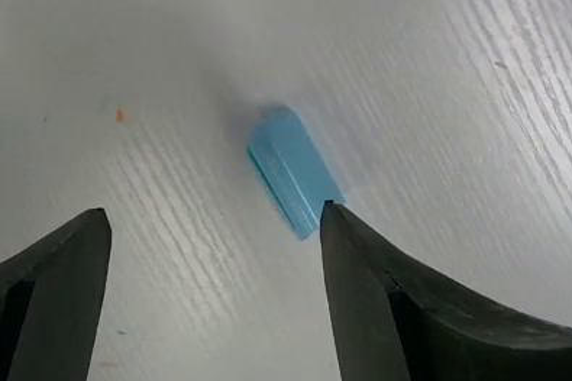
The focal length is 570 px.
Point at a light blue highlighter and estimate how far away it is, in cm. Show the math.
Location: (291, 167)
Endpoints: (267, 187), (320, 157)
Size in pixels = √((320 - 267)² + (187 - 157)²) = 61 px
Real size ≈ 2.2 cm
Depth = focal length · real size / size in pixels = 570 · 2.2 / 61 = 20.6 cm
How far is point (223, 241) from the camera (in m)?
0.22
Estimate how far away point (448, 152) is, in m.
0.20
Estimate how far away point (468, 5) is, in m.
0.19
